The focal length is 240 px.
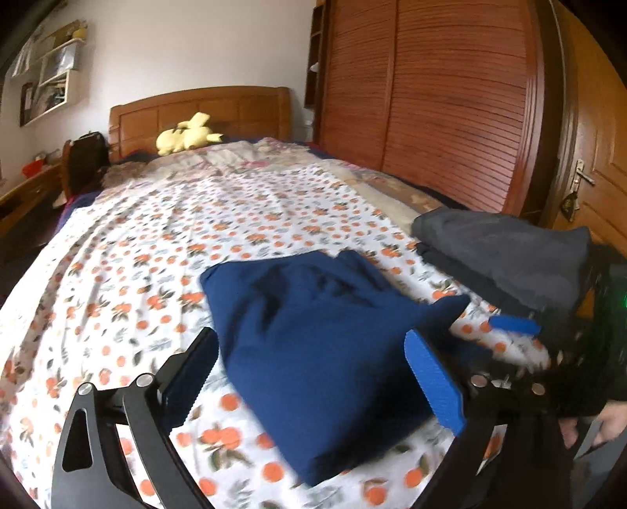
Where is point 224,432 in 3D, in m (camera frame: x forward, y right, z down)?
(0.192, -0.091, 0.174)

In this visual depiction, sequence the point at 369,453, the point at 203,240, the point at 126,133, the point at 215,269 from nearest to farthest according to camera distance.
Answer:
1. the point at 369,453
2. the point at 215,269
3. the point at 203,240
4. the point at 126,133

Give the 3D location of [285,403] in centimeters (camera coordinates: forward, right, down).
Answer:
(18.3, -2.4, 12.1)

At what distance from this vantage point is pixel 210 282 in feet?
1.148

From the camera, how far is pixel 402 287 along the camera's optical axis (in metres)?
0.422

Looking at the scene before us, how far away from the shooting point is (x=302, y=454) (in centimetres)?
14.7

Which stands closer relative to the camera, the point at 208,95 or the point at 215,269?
the point at 215,269

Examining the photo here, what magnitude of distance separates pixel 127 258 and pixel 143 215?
258 mm

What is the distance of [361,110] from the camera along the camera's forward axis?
1135 millimetres

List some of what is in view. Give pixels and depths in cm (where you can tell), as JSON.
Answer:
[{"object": "white orange-print sheet", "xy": [156, 250], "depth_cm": 47.4}, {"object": "slatted wooden wardrobe", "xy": [439, 105], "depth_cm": 69.8}, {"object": "navy blue folded garment", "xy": [318, 344]}]

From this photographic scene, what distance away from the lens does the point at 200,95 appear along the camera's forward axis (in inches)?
53.22

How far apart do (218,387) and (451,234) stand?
17.32 inches

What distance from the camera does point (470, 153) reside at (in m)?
0.659

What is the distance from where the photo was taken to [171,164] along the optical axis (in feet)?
3.924

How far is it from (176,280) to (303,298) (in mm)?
256

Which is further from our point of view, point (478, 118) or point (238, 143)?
point (238, 143)

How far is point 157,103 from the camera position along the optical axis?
1218mm

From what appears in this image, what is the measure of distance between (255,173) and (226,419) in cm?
99.9
